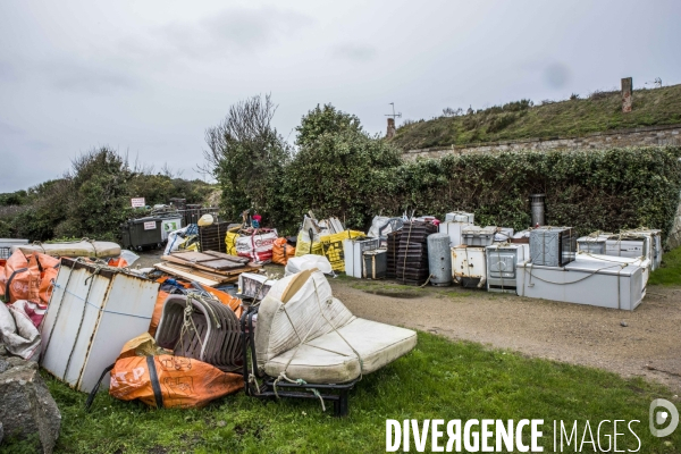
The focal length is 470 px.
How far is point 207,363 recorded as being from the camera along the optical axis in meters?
4.01

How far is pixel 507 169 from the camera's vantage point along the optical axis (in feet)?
37.8

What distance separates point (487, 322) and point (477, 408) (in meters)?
2.90

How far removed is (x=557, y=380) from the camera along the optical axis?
4.43m

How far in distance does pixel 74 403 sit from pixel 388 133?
88.9 feet

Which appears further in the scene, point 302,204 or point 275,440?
point 302,204

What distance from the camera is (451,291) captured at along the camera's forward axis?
8867 millimetres

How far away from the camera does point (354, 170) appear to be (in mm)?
13766

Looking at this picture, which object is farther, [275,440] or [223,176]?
[223,176]

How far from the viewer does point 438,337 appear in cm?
592

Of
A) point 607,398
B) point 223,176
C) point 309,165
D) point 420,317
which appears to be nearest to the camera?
point 607,398

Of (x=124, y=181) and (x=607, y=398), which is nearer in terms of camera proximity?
(x=607, y=398)

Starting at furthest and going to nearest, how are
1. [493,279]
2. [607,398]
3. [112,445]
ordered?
[493,279]
[607,398]
[112,445]

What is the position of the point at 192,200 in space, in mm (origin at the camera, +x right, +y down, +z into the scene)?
(-9194, -1656, 29047)

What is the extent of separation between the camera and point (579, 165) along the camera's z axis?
10.7 metres

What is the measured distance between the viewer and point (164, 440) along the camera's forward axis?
134 inches

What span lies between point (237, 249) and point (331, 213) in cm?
314

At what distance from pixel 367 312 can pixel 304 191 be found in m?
7.56

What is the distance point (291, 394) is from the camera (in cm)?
378

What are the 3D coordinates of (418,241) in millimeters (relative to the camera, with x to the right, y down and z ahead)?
(1625, 297, 9781)

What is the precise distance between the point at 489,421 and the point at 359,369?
3.59 feet

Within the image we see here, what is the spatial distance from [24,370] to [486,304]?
635cm

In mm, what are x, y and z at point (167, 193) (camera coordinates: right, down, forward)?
(-10028, -1940, 27109)
